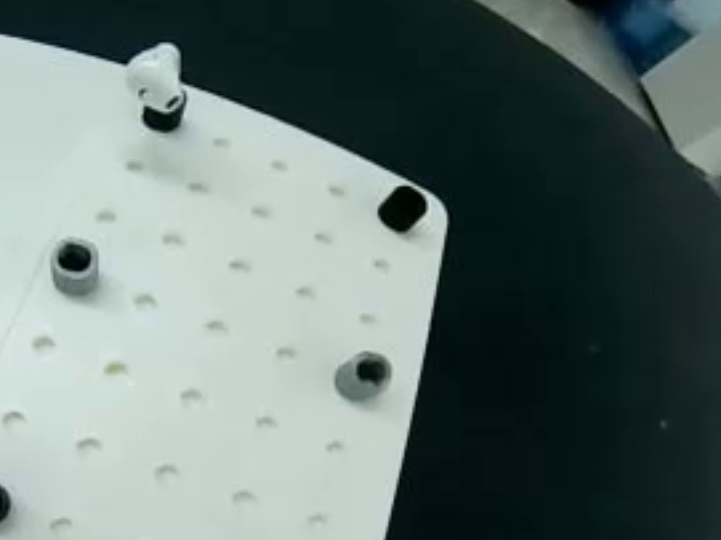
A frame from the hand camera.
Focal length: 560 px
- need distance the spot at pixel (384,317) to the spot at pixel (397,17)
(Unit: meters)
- 0.175 m
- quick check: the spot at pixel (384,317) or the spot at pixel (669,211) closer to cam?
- the spot at pixel (384,317)
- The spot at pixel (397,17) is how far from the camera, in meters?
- 0.265 m
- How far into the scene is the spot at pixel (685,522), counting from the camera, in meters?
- 0.210 m
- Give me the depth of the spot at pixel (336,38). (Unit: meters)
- 0.234 m
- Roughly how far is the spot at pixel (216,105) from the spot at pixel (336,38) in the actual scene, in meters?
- 0.082 m
